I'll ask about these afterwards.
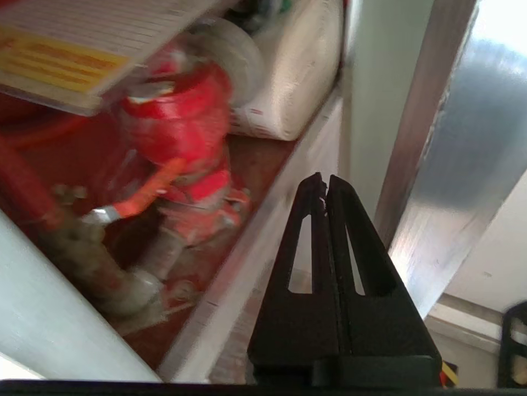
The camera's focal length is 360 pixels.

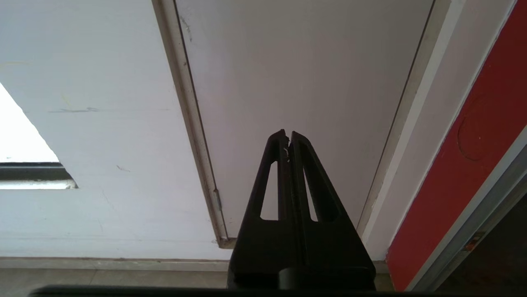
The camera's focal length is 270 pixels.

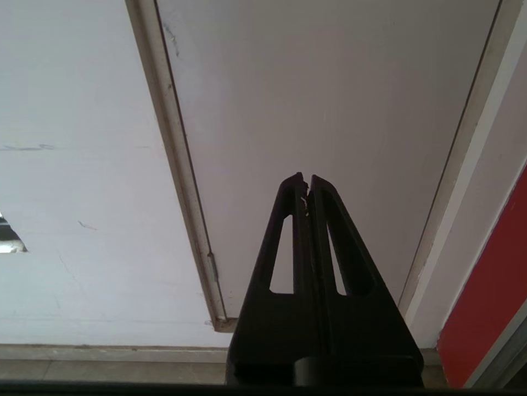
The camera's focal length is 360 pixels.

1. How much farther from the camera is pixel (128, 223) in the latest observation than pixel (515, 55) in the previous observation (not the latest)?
16.3 inches.
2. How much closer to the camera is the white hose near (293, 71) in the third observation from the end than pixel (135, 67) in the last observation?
7.7 inches.
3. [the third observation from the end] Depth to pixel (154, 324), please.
14.0 inches.
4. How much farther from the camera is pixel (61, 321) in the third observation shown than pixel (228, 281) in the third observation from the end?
36.6 inches.
